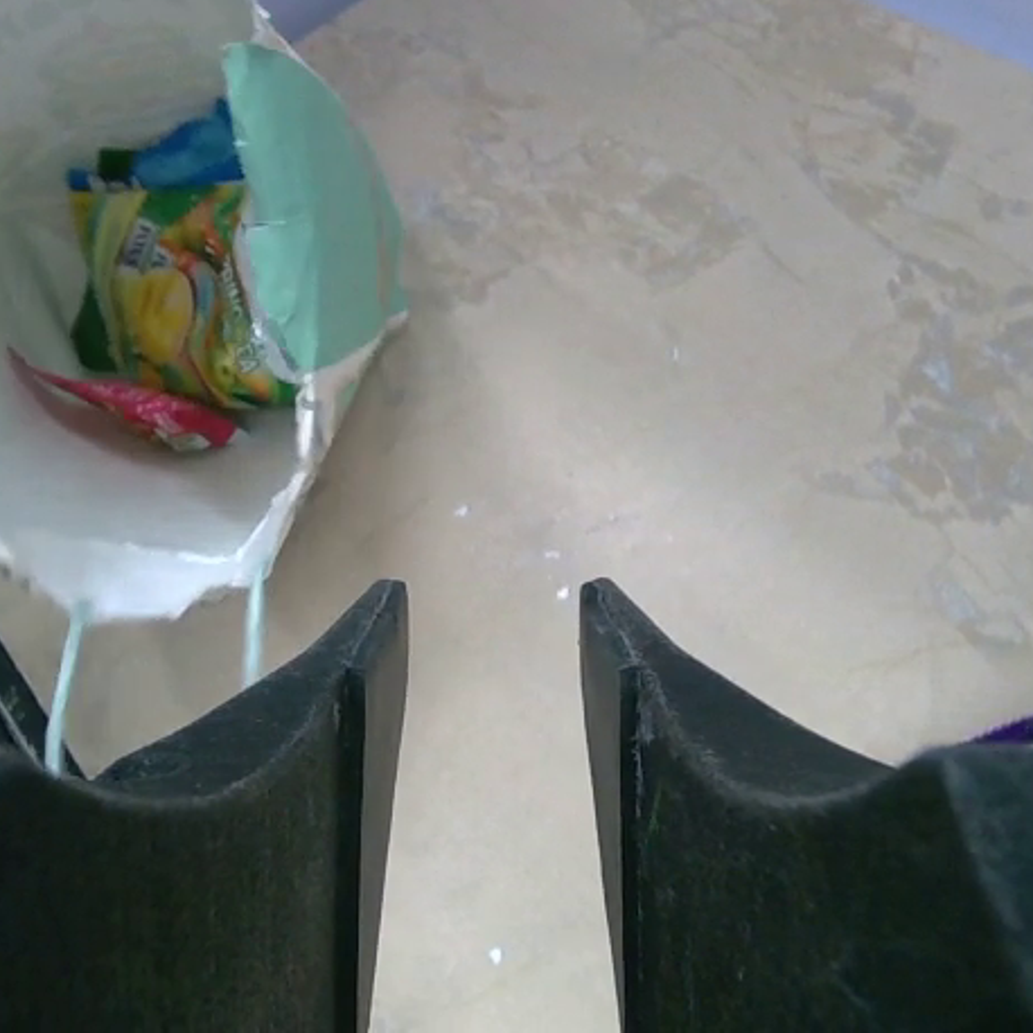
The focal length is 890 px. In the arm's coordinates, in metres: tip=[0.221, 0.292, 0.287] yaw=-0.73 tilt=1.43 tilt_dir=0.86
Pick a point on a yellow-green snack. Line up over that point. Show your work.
Yellow-green snack: pixel (186, 294)
Where the gripper would land: (586, 859)
Gap right in the image ≈ -0.181 m
Gap up in the image ≈ 0.254 m
Image right, in the arm's axes = (cos(yaw), sin(yaw)) = (cos(-0.73), sin(-0.73)) = (0.745, -0.667)
Image up, in the arm's axes = (-sin(yaw), cos(yaw)) = (0.667, 0.745)
Move = gap right × image right + gap up × image up = -0.181 × (0.745, -0.667) + 0.254 × (0.667, 0.745) = (0.035, 0.310) m
New position = tip + move = (0.221, 0.292) + (0.035, 0.310) = (0.256, 0.602) m
Length of the move = √(0.035² + 0.310²) = 0.312 m
Lined up before the move (within 0.02 m)? 0.312 ≥ 0.02, so no
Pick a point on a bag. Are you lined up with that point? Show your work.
Bag: pixel (321, 204)
Where the gripper would land: (586, 859)
Gap right in the image ≈ -0.072 m
Gap up in the image ≈ 0.189 m
Image right, in the arm's axes = (cos(yaw), sin(yaw)) = (cos(-0.73), sin(-0.73)) = (0.745, -0.667)
Image up, in the arm's axes = (-sin(yaw), cos(yaw)) = (0.667, 0.745)
Move = gap right × image right + gap up × image up = -0.072 × (0.745, -0.667) + 0.189 × (0.667, 0.745) = (0.072, 0.189) m
New position = tip + move = (0.221, 0.292) + (0.072, 0.189) = (0.293, 0.481) m
Length of the move = √(0.072² + 0.189²) = 0.202 m
Lined up (within 0.02 m)? 0.202 ≥ 0.02, so no
